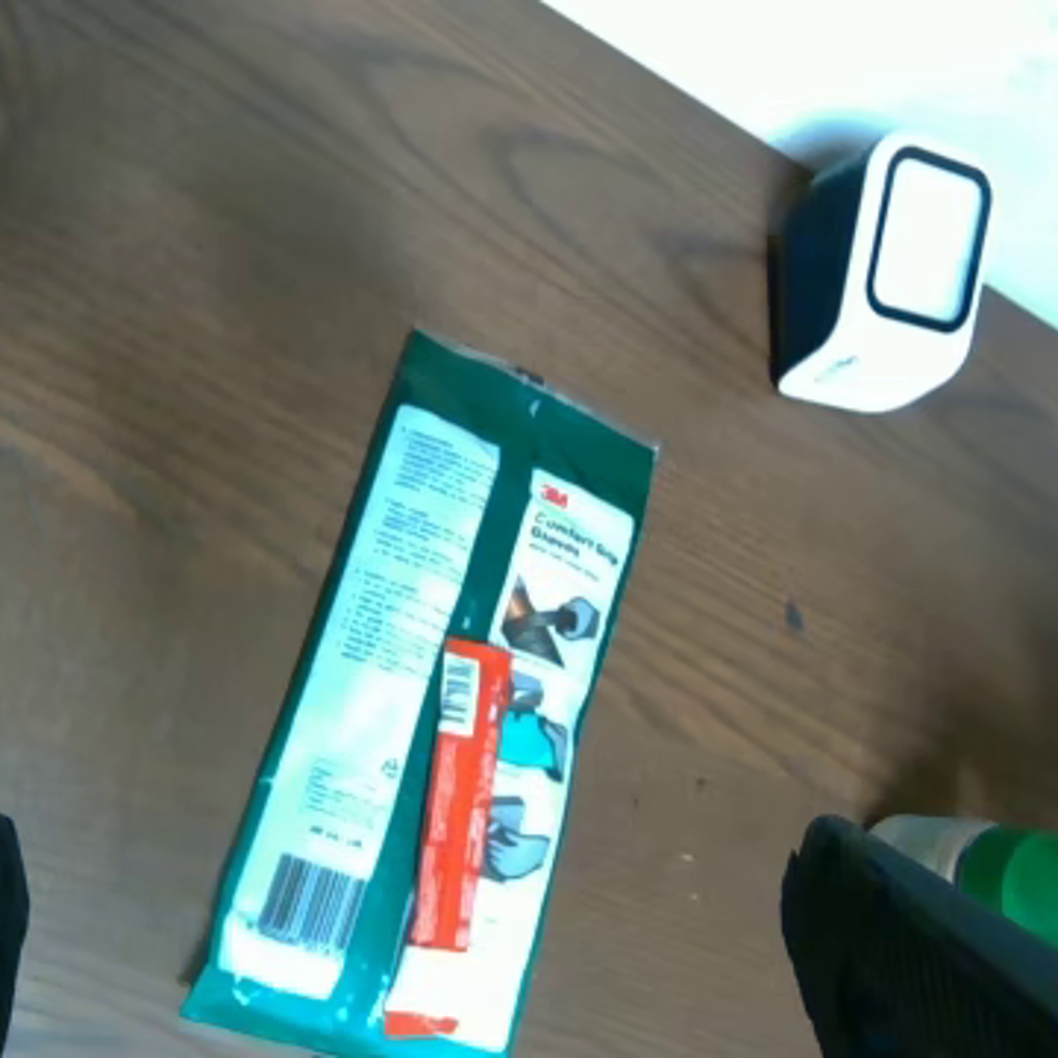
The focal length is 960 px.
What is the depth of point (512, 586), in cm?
42.5
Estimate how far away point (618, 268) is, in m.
0.499
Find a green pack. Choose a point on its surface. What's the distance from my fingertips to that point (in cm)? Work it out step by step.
Where the fingertips would meet: at (388, 867), depth ≈ 9.5 cm
Green pack: at (498, 501), depth ≈ 43.2 cm
Forward = object depth - fingertip depth = 43.2 - 9.5 = 33.7 cm
Right of the fingertips ≈ 4.6 cm
Down from the fingertips ≈ -4.6 cm
Distance = √(forward² + right² + down²) = √(33.7² + 4.6² + (-4.6)²) = 34.3 cm
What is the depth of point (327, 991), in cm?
36.3
